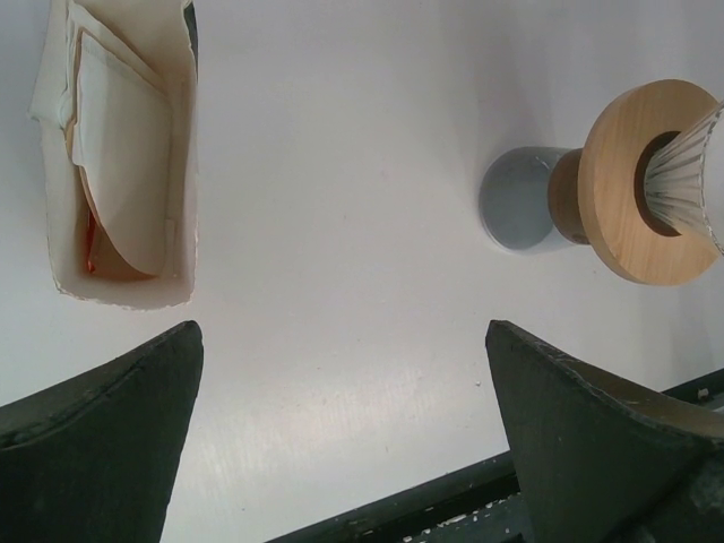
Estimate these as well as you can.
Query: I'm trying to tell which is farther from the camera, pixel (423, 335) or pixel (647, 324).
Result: Pixel (647, 324).
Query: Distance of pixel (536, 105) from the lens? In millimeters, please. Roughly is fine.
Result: 421 millimetres.
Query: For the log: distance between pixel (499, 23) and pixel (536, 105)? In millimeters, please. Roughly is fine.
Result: 75 millimetres.
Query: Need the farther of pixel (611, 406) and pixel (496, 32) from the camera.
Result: Pixel (496, 32).
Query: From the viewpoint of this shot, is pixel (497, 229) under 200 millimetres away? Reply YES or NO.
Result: NO.
